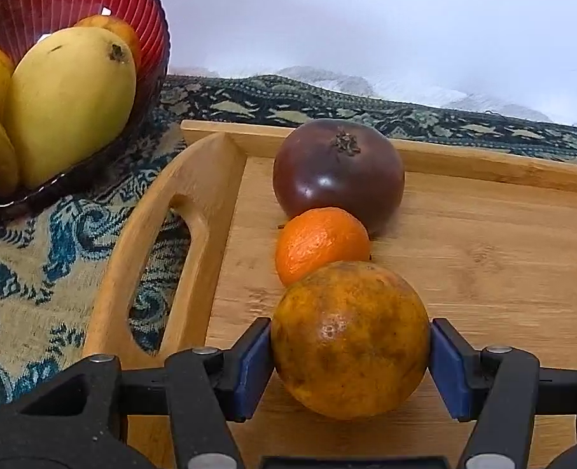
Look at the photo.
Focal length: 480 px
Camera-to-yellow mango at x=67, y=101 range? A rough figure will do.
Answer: About 0.23 m.
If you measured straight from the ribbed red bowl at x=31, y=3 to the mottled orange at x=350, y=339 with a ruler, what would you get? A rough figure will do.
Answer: I get 0.36 m.
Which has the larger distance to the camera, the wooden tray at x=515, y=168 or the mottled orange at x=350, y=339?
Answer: The wooden tray is farther.
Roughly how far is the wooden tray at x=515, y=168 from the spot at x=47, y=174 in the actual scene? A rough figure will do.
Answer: Estimated: 0.29 m.
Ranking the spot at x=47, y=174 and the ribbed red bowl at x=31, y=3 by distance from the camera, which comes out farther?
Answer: That's the ribbed red bowl at x=31, y=3.
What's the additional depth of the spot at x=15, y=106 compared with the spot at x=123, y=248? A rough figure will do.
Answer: I'd say 0.05 m.
